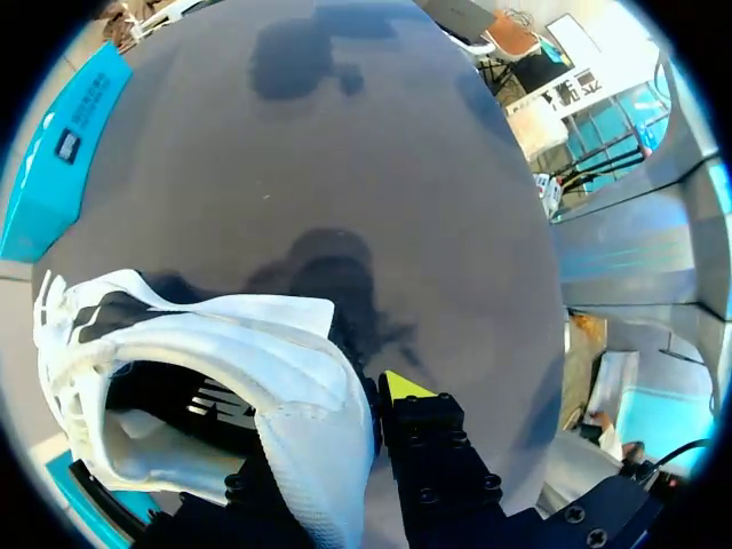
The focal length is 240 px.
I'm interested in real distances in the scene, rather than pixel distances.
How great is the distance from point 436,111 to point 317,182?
0.555ft

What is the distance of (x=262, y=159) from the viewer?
0.634 ft

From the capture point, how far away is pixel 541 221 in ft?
0.768

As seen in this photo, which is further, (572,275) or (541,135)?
(541,135)

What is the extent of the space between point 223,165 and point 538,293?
0.361m

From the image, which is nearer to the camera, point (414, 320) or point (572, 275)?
point (414, 320)

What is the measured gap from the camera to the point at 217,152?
18.7 centimetres

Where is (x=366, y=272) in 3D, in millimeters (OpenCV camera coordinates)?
(2, -6, 200)

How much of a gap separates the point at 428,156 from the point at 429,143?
1.8 cm

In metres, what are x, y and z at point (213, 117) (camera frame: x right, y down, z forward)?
(-0.171, -0.184, 0.187)

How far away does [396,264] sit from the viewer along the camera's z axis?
204 mm

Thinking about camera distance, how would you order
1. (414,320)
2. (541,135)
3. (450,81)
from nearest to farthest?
(414,320) → (450,81) → (541,135)

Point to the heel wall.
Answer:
(327, 424)

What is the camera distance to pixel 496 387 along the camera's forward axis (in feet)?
0.693

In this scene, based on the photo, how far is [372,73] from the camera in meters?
0.217

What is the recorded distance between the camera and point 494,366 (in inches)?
8.34

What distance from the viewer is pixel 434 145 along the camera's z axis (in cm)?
21.9
